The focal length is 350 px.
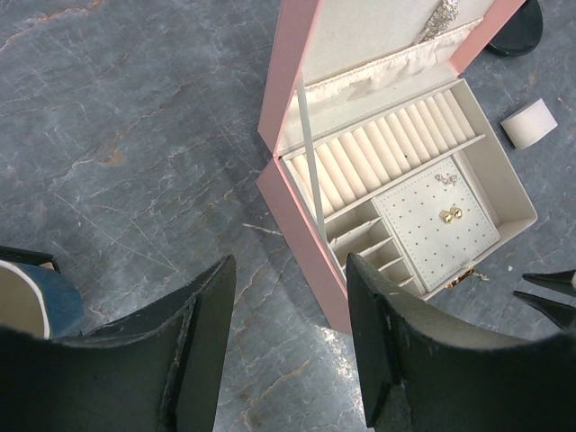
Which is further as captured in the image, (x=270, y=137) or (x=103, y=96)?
(x=103, y=96)

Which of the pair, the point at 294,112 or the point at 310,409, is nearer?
the point at 294,112

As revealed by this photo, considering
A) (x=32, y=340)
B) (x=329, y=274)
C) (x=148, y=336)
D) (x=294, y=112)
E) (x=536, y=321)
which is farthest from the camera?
(x=536, y=321)

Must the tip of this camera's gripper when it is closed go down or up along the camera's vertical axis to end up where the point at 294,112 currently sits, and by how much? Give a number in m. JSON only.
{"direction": "up", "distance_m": 0.099}

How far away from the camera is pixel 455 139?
1.199 ft

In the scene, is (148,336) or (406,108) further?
(406,108)

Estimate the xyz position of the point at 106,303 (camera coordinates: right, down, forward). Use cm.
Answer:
(-16.3, 7.6, 30.6)

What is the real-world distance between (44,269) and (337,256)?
22.5cm

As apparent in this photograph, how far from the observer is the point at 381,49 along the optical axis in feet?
0.894

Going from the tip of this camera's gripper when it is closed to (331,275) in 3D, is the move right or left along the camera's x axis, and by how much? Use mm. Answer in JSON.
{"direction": "right", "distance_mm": 34}

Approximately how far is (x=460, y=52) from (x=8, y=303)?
0.461 m

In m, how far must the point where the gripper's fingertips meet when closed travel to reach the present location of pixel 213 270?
0.039

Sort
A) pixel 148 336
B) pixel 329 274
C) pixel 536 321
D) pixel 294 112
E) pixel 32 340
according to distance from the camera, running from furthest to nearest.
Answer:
pixel 536 321, pixel 329 274, pixel 294 112, pixel 148 336, pixel 32 340

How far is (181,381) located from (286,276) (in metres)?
0.281

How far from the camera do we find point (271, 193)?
0.336 metres

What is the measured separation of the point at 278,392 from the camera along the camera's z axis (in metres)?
0.336

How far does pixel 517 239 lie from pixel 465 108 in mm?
201

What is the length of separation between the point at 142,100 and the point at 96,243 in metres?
0.145

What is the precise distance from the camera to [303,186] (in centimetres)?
29.7

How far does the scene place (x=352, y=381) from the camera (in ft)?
1.177

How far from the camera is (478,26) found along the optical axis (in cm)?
32.5

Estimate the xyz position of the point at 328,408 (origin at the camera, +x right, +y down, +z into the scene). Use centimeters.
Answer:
(3.4, 18.9, 34.7)

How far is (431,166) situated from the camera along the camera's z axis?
344 millimetres

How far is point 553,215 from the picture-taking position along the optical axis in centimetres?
48.5

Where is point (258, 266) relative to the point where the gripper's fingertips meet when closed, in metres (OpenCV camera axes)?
(-0.033, 0.031, 0.202)

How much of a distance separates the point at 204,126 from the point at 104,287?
179 mm

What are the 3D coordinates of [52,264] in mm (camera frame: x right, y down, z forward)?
(-202, 39, 293)
